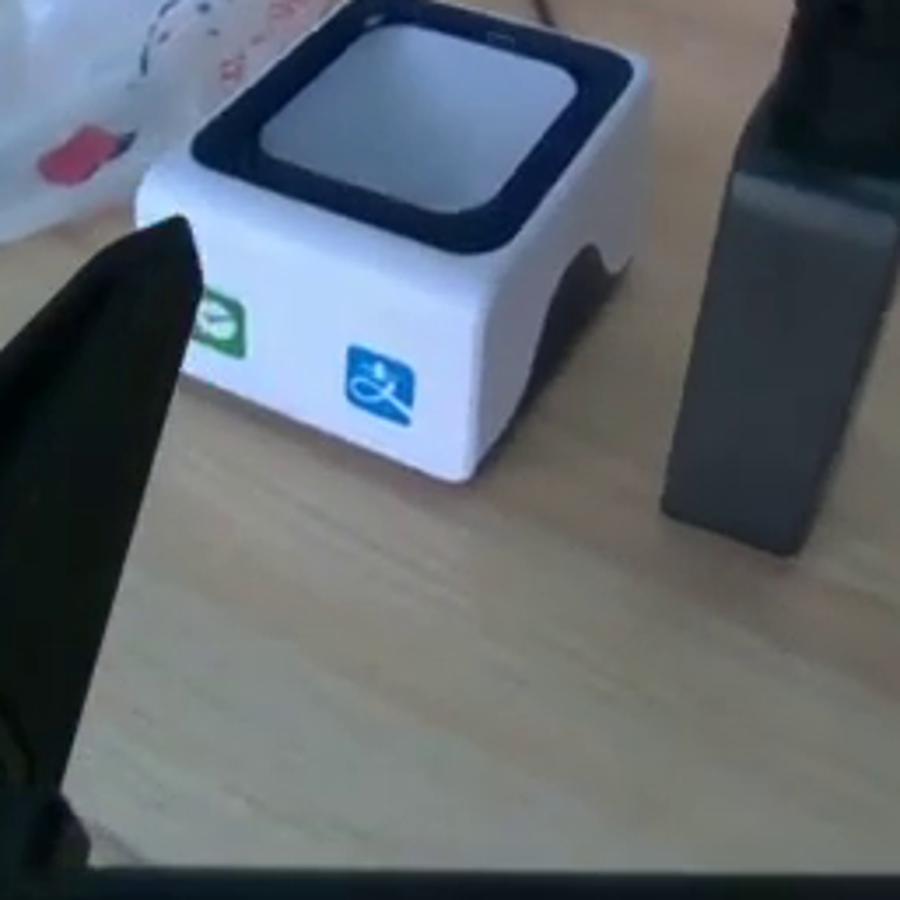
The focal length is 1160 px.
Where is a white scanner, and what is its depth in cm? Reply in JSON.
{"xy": [386, 225], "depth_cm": 26.3}
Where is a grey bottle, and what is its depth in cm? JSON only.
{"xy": [814, 243], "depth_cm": 22.0}
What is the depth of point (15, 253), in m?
0.343
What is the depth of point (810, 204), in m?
0.216
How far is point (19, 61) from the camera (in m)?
0.342
